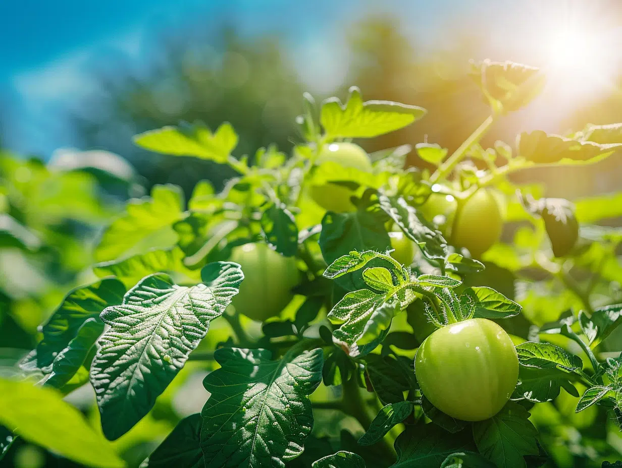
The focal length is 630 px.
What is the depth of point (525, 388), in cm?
31.8
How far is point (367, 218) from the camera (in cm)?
36.4
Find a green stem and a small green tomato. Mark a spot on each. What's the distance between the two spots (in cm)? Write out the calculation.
Green stem: pixel (461, 151), depth ≈ 39.9 cm
Small green tomato: pixel (468, 369), depth ≈ 28.9 cm
Offset in the image plane ≈ 11.8 cm
Depth offset = 39.9 − 28.9 = 11.0 cm
Straight-line distance = √(offset in the image plane² + depth offset²) = √(11.8² + 11.0²) = 16.1 cm
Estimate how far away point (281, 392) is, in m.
0.310
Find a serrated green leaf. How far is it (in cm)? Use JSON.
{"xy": [154, 340], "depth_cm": 29.1}
